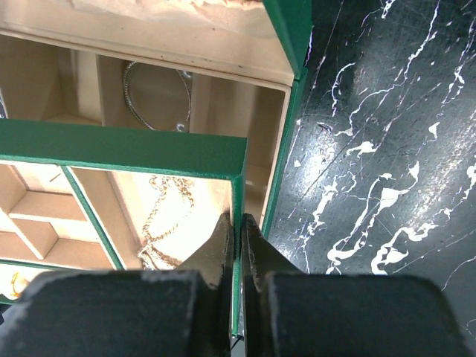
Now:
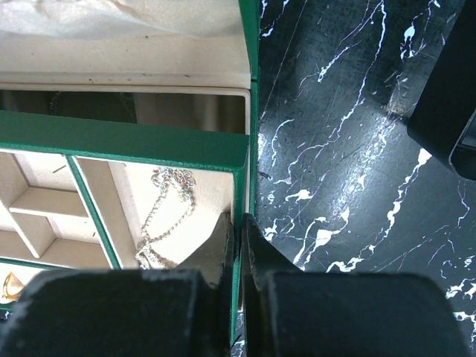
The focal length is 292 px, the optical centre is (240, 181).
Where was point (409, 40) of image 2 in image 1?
out of view
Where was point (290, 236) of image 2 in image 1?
[351, 196]
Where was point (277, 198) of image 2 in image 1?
[337, 151]
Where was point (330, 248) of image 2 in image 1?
[397, 211]
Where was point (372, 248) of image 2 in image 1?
[448, 212]
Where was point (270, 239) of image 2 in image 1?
[330, 199]
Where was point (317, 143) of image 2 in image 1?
[381, 87]
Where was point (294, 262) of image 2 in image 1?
[356, 227]
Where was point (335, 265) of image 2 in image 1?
[402, 231]
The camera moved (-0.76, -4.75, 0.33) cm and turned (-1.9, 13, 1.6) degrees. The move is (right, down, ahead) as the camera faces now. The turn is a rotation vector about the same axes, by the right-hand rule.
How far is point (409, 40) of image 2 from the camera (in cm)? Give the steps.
In image 1: out of view, so can't triangulate
Estimated depth: about 18.1 cm
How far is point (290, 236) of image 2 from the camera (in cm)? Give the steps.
In image 1: (351, 196)
Lens distortion: small
Without the rotation = (351, 196) rotated by (1.9, -13, -1.6) degrees = (280, 184)
Parallax in y = 184 - 236 = -52 px
Pixels from centre = 184 - 181 = 3 px
Depth = (focal length * move down - pixels from centre * move ahead) / parallax = (292 * (-4.75) - 3 * 0.33) / (-52) = (-1387 - 0.99) / (-52) = -1387.99 / (-52) = 26.7 cm
